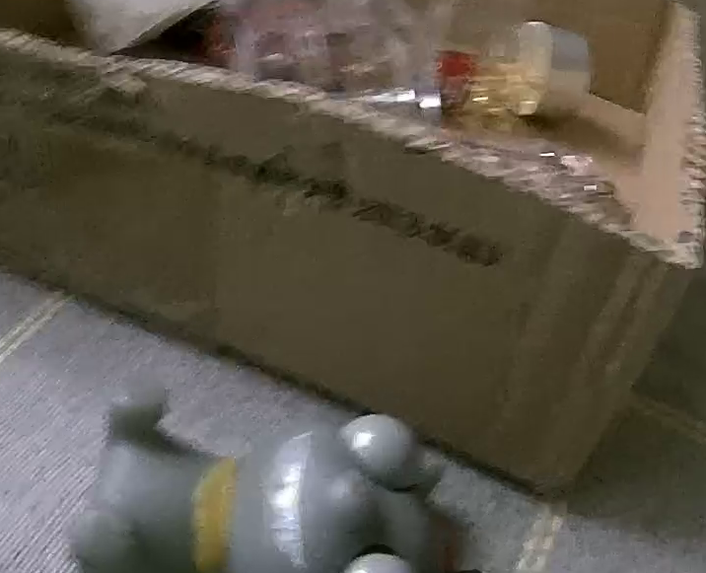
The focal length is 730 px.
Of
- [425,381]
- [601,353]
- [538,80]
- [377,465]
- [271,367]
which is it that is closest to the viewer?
[377,465]

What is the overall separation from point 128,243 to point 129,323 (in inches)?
1.12

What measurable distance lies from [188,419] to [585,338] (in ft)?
0.313

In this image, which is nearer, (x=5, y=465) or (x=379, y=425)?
(x=379, y=425)

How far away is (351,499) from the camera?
0.107 m

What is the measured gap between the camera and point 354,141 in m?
0.136

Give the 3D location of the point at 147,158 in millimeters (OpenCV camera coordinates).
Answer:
(-44, -29, 157)

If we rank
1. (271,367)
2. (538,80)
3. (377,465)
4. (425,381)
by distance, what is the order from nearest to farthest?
1. (377,465)
2. (425,381)
3. (271,367)
4. (538,80)

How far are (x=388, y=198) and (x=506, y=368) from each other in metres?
0.043

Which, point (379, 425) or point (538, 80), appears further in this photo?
point (538, 80)

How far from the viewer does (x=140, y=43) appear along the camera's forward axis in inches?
10.75

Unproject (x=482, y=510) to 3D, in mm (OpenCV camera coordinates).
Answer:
(32, 52, 167)

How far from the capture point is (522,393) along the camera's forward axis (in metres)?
0.153

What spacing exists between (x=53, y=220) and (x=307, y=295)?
0.073 meters

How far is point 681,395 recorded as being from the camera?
0.687ft

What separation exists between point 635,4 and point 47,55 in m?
0.268

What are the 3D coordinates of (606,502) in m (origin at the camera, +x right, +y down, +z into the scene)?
(0.067, 0.052, 0.175)

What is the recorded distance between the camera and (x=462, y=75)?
26.6 centimetres

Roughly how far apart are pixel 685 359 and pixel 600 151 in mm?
102

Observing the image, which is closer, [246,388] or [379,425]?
[379,425]

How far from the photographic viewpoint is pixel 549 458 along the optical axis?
0.160 meters

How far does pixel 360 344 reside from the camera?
165 millimetres

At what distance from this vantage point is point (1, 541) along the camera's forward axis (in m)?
0.140
